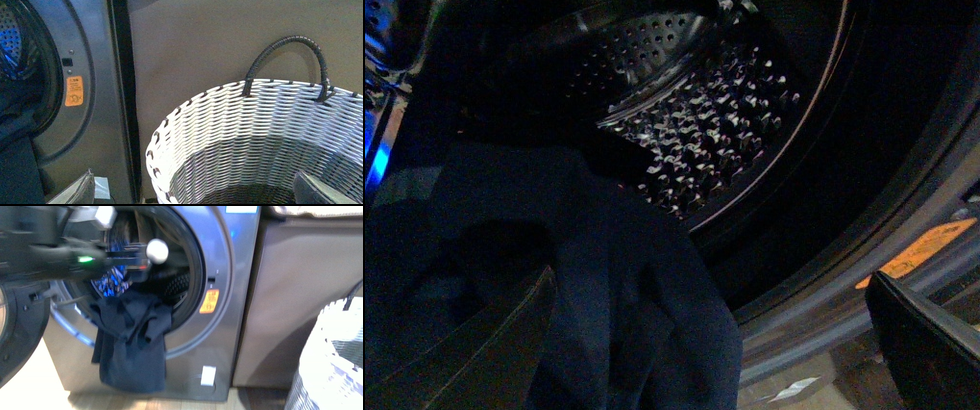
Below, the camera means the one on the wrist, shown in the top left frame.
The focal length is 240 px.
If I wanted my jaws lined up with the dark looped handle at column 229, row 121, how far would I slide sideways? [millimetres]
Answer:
right by 100 mm
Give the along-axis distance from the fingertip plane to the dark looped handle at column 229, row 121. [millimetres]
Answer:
308 mm
